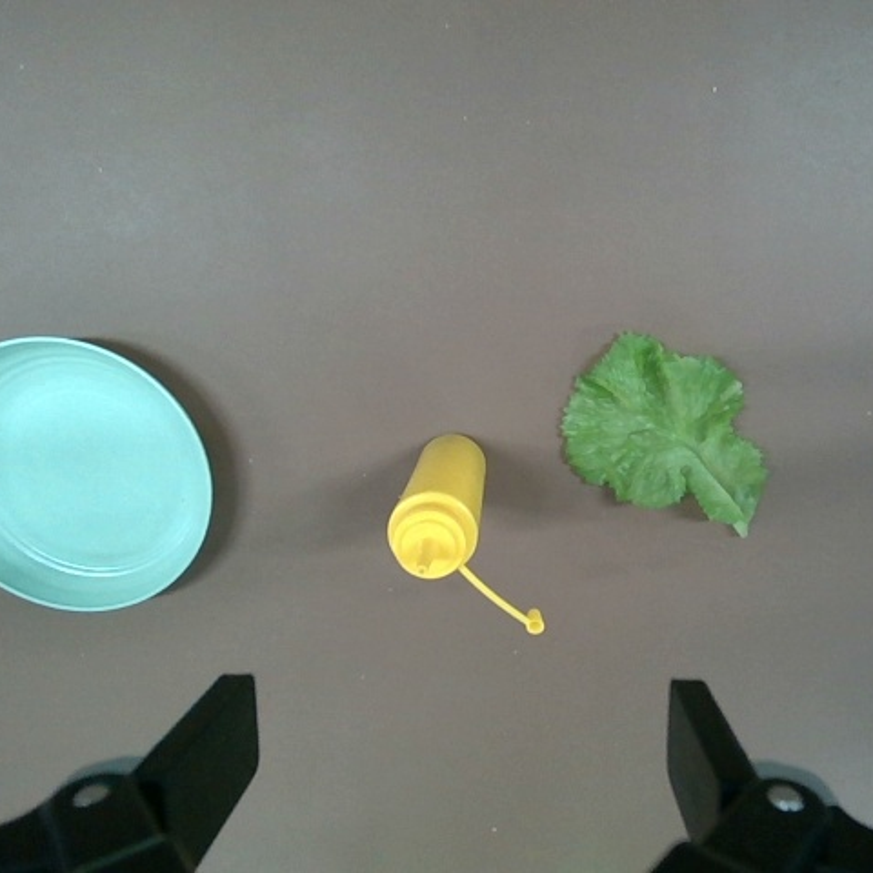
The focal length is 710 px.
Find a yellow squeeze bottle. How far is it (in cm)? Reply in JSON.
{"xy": [431, 531], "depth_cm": 35.5}
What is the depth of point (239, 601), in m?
0.529
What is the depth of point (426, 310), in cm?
47.4
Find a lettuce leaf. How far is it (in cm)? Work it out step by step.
Position in the image: (650, 435)
Endpoints: (571, 396), (762, 462)
Span in pixels = √((762 - 571)² + (462 - 396)²) = 202 px
Actual span ≈ 14.5 cm
Depth = focal length × actual span / span in pixels = 710 × 14.5 / 202 = 51.0 cm
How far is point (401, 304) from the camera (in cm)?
47.4
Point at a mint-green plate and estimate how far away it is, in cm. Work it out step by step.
Position in the image: (71, 481)
Endpoints: (70, 341), (70, 608)
Span in pixels = 608 - 341 = 267 px
Actual span ≈ 19.3 cm
Depth = focal length × actual span / span in pixels = 710 × 19.3 / 267 = 51.3 cm
